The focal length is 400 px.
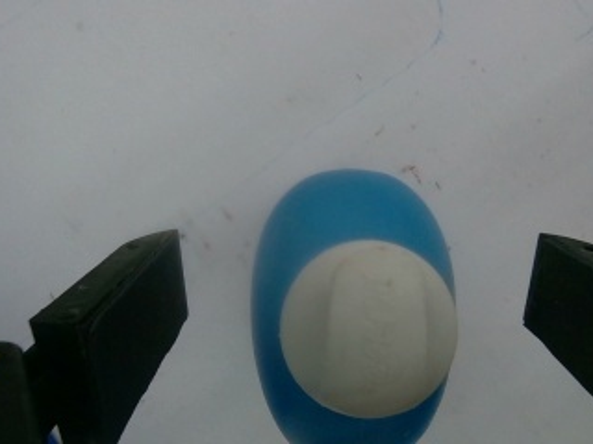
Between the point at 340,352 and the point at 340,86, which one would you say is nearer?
the point at 340,352

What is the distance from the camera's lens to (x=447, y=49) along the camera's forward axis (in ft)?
0.862

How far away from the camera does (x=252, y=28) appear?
26.8 cm

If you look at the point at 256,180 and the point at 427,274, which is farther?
the point at 256,180

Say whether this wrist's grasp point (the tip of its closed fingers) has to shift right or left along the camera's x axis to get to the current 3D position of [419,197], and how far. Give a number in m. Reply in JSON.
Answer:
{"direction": "right", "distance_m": 0.066}

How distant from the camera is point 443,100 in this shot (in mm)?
262

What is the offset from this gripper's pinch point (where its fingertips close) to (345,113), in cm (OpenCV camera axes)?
(1.8, -7.9, 15.1)

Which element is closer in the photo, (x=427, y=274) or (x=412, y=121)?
(x=427, y=274)

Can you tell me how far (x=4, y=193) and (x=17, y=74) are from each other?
0.261 ft

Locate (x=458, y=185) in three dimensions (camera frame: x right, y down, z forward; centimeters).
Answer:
(10.7, -2.4, 26.0)

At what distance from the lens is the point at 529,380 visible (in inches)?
10.03

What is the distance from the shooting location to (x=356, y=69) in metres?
0.264

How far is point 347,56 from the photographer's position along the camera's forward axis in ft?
0.869

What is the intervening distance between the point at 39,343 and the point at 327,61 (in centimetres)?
24.5

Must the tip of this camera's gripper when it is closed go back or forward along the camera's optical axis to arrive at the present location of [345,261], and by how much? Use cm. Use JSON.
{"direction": "back", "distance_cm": 4.7}

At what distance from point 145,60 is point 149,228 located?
4.41 inches

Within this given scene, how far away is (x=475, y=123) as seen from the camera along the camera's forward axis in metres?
0.261

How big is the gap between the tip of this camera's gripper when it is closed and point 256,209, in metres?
0.157

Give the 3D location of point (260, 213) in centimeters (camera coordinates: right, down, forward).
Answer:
(-2.3, -0.5, 26.4)

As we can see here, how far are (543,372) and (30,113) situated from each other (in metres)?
0.379

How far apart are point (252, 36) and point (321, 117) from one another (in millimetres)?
71

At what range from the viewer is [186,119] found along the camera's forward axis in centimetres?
26.8

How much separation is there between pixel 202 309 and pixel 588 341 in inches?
8.81

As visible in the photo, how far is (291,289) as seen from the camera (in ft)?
0.249

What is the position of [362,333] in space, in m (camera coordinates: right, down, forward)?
(0.011, 0.018, 0.064)
